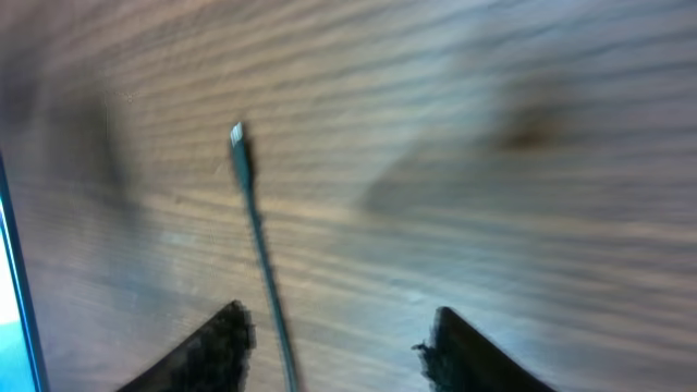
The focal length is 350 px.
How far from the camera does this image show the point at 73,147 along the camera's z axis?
0.767 feet

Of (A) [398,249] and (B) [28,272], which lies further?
(B) [28,272]

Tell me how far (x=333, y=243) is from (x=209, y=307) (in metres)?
0.108

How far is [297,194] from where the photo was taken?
174 mm

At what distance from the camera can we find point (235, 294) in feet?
0.699

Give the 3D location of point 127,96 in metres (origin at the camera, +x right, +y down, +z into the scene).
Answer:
(-0.124, -0.056, 0.200)

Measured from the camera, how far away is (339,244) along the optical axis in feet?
0.568

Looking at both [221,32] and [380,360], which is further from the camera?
[380,360]

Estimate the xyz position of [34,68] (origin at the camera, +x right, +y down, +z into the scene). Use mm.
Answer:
(-200, -81, 225)

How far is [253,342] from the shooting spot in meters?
0.220

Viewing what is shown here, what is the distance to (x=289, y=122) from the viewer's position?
6.47 inches

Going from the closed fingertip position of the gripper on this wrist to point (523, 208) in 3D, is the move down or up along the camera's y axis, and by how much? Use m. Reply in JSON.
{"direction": "up", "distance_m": 0.029}

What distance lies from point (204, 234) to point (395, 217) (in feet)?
0.389

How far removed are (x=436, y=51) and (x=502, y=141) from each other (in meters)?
0.041

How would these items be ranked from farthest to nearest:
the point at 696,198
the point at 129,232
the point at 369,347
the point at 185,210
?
1. the point at 129,232
2. the point at 185,210
3. the point at 369,347
4. the point at 696,198

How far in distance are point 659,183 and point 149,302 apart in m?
0.291

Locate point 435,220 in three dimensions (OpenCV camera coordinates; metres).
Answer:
(0.038, 0.011, 0.151)

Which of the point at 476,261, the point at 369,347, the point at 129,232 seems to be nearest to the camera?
the point at 476,261

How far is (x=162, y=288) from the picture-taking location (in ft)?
0.789

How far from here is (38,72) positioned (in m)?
0.225

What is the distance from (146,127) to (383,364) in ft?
0.609

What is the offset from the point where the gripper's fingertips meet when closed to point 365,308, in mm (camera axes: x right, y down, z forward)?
(10, 23, 84)

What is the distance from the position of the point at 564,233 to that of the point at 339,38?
0.382ft

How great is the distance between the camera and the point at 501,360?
0.064 m

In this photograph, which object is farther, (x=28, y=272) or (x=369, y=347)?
(x=28, y=272)

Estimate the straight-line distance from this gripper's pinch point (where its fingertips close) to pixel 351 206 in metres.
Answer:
0.076

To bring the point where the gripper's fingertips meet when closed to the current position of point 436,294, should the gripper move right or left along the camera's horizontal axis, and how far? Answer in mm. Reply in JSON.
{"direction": "right", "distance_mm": 42}
